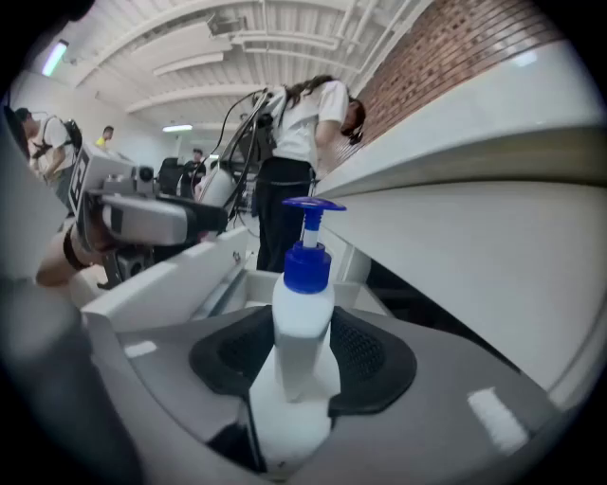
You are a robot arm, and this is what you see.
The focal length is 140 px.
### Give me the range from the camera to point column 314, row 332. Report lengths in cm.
8.0

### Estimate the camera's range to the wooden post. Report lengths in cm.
No wooden post visible

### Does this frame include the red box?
No

